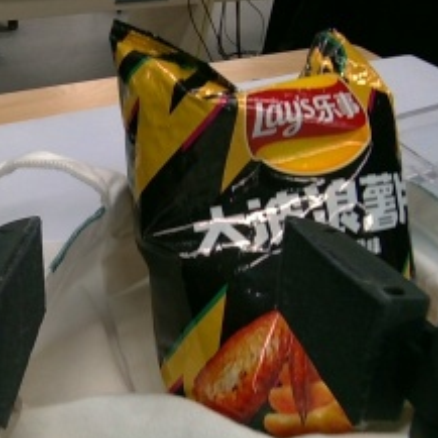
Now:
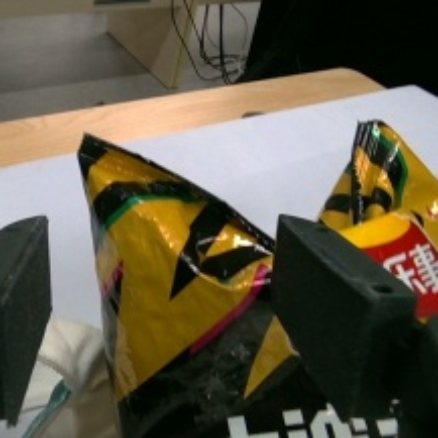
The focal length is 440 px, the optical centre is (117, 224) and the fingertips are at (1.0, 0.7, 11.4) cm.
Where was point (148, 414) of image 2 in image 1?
[156, 206]
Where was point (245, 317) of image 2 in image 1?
[217, 120]
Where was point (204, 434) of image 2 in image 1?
[194, 218]
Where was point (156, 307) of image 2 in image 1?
[160, 122]
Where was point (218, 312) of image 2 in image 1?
[199, 117]
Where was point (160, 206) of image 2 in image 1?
[164, 63]
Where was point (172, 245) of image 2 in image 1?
[169, 77]
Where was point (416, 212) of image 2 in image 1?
[345, 77]
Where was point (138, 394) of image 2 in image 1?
[150, 187]
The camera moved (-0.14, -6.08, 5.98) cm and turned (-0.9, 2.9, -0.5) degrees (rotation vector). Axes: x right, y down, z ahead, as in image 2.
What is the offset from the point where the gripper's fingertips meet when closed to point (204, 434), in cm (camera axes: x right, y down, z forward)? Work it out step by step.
Same point in image 1: (194, 218)
Lens distortion: small
Without the rotation = (194, 218) rotated by (0.9, -2.9, 0.5) degrees = (171, 212)
Parallax in y = 212 - 434 = -222 px
Pixels from centre = 212 - 224 = -12 px
Depth = (focal length * move down - pixels from centre * move ahead) / parallax = (440 * (-6.08) - (-12) * 5.98) / (-222) = (-2675.2 - (-71.76)) / (-222) = -2603.44 / (-222) = 11.7 cm
Right of the camera = (x - centre x) * depth / focal length = (204 - 117) * 11.7 / 440 = 2.3 cm
Down from the camera = (y - centre y) * depth / focal length = (434 - 224) * 11.7 / 440 = 5.6 cm
From the fingertips = (right, down, depth) - fingertips = (2.3, 5.6, 11.7) - (1.0, 0.7, 11.4) = (1.3, 4.9, 0.3) cm
Between the fingers? no
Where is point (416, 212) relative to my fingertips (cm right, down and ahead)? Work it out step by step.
Same point in image 1: (345, 77)
Lens distortion: small
Without the rotation = (345, 77) rotated by (0.9, -2.9, 0.5) degrees = (320, 75)
Parallax in y = 75 - 212 = -137 px
Pixels from centre = 75 - 224 = -149 px
Depth = (focal length * move down - pixels from centre * move ahead) / parallax = (440 * (-6.08) - (-149) * 5.98) / (-137) = (-2675.2 - (-891.02)) / (-137) = -1784.18 / (-137) = 13.0 cm
Right of the camera = (x - centre x) * depth / focal length = (416 - 117) * 13.0 / 440 = 8.8 cm
Down from the camera = (y - centre y) * depth / focal length = (212 - 224) * 13.0 / 440 = -0.4 cm
From the fingertips = (right, down, depth) - fingertips = (8.8, -0.4, 13.0) - (1.0, 0.7, 11.4) = (7.8, -1.1, 1.6) cm
Between the fingers? no
